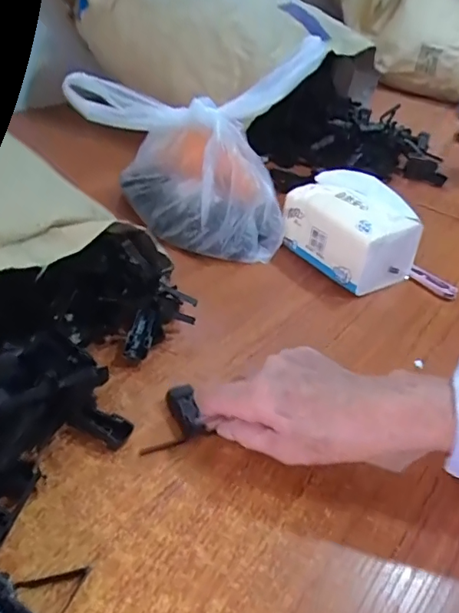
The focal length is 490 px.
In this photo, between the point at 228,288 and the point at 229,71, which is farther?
the point at 229,71

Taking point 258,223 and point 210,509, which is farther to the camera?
point 258,223

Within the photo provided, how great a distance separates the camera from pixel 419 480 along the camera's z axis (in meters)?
0.336

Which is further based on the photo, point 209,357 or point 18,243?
point 209,357

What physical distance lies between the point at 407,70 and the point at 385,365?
3.529ft

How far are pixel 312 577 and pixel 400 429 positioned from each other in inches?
4.03

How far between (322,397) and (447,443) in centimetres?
7.7

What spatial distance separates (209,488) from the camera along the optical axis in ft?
1.084

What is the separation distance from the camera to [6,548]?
28.9 centimetres

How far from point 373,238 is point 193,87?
40.8cm

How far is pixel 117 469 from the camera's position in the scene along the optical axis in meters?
0.339

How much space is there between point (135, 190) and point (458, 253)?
1.354 ft

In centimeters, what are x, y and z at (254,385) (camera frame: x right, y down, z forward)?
(1.6, 5.1, 31.8)

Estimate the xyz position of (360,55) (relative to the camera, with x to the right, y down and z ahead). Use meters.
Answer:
(0.232, -0.445, 0.865)

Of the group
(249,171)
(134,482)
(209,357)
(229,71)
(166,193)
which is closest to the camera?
(134,482)

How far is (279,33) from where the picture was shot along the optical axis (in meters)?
0.799

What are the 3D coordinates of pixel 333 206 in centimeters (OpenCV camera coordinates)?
(11.1, -10.7, 51.9)

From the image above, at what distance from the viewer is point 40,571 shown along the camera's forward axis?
27.8 centimetres

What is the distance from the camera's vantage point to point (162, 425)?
0.369 m

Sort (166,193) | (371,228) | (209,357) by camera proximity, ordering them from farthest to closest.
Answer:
(166,193), (371,228), (209,357)

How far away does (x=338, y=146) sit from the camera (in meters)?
0.802

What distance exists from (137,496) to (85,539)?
40 mm

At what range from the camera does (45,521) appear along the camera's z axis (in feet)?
0.992
